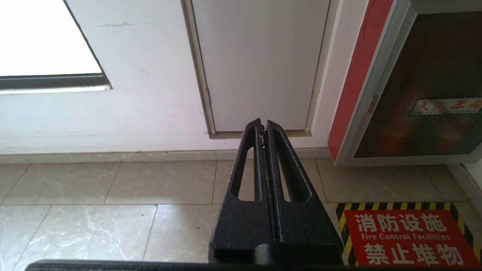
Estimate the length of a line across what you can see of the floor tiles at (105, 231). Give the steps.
True size ≈ 60.6 cm
Edge pixels: (31, 238), (151, 227)
Size in the image = √((151 − 31)² + (238 − 227)²) = 121 px
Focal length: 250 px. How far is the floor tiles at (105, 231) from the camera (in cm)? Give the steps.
Distance = focal length × true size / size in the image = 250 × 60.6 / 121 = 125.2 cm
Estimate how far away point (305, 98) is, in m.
1.202
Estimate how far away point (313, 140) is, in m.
1.368
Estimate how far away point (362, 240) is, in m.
1.128
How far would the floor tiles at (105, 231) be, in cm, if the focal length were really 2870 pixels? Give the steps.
Distance = focal length × true size / size in the image = 2870 × 60.6 / 121 = 1437.4 cm
